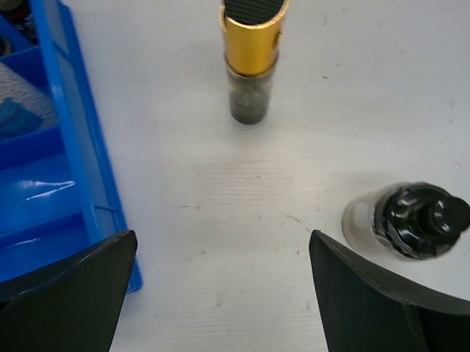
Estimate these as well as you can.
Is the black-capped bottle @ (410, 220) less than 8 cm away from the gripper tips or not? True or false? false
